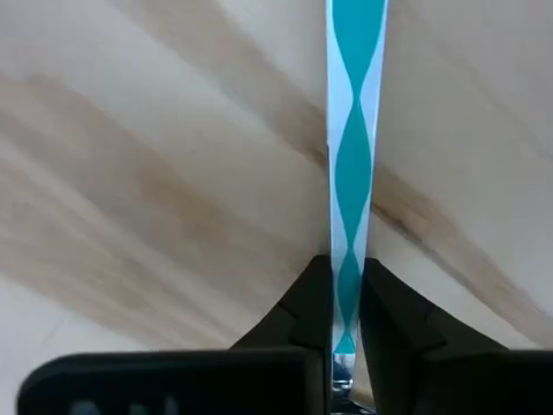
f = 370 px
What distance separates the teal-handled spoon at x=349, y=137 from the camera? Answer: 8.0 cm.
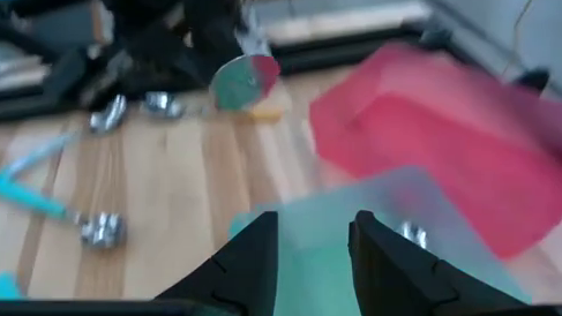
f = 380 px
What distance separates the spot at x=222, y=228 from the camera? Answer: 38.8 cm.
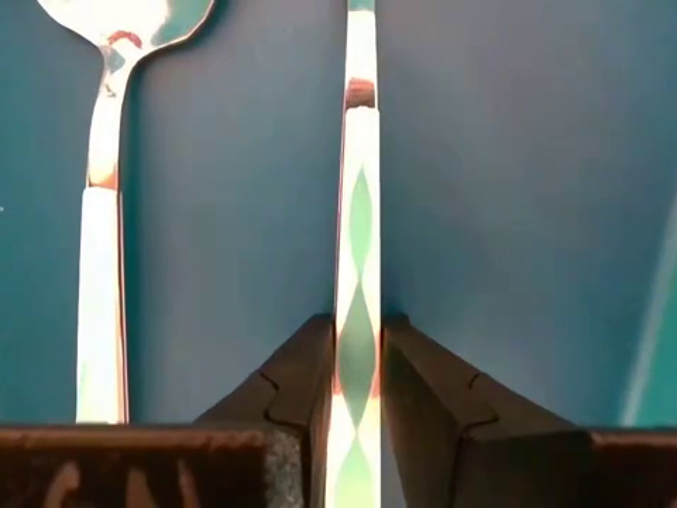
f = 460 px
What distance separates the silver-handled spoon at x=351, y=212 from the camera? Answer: 9.8 cm.
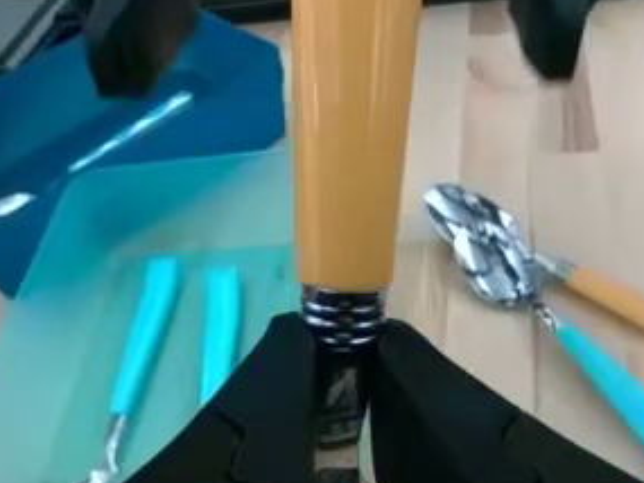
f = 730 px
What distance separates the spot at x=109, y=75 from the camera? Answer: 10.5 cm.
